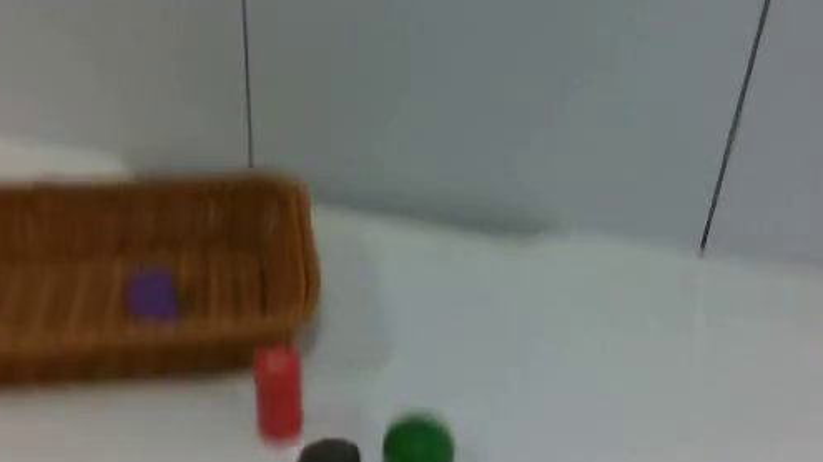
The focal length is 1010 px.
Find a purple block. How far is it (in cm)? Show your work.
Location: (150, 289)
Opposite edges: (128, 295), (177, 295)
Apparent span = 177 - 128 = 49 px
Real span ≈ 3.3 cm
Distance from the camera = focal length · real span / apparent span = 1010 · 3.3 / 49 = 68.0 cm
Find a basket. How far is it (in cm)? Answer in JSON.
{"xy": [5, 281], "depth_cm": 76.8}
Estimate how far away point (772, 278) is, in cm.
84.1
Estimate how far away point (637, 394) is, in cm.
70.4
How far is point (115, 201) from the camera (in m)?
0.790
